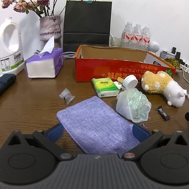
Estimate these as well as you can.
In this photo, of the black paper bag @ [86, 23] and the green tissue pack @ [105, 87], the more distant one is the black paper bag.
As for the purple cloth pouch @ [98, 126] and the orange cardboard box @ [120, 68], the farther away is the orange cardboard box.
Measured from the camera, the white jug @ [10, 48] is 31 cm away.
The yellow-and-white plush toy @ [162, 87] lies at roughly 25 cm from the camera.
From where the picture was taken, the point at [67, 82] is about 31 cm away.
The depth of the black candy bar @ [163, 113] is 20 cm.
